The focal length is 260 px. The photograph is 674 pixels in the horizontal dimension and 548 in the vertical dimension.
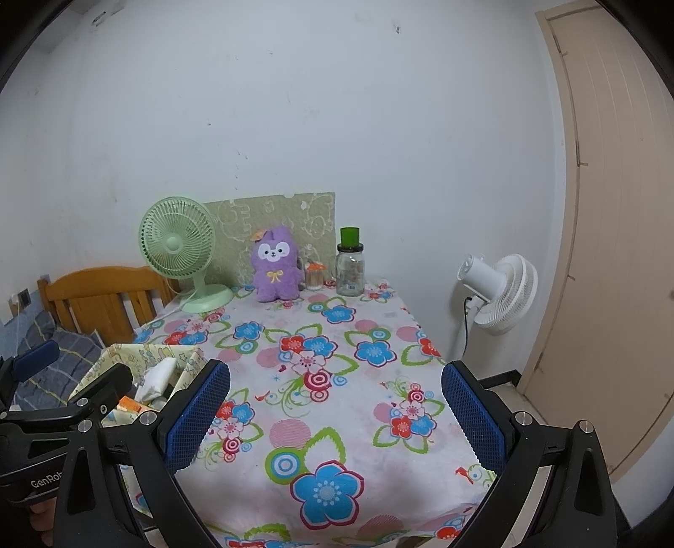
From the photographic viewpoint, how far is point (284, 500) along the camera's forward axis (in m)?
0.218

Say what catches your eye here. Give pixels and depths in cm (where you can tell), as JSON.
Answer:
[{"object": "beige door", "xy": [623, 252]}, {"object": "fabric box", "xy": [127, 358], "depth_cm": 33.4}]

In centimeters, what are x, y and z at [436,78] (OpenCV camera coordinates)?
(33.9, -70.2, 60.4)

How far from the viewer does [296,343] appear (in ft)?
1.710

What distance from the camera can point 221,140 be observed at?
64.1cm

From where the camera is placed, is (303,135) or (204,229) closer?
(204,229)

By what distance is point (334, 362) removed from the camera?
462mm

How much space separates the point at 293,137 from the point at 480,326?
839 millimetres

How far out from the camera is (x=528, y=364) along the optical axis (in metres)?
1.081

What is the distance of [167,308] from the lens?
0.673 meters

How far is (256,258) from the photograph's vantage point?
713 millimetres

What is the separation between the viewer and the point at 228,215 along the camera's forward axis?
74.0cm

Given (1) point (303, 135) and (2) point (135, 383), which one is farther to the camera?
(1) point (303, 135)

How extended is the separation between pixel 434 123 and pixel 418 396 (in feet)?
2.610

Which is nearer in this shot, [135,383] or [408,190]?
[135,383]

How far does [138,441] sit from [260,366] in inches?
16.60

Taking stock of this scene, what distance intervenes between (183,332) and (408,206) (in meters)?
0.748

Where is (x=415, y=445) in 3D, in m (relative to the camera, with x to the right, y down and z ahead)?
(0.107, 0.207, 0.286)
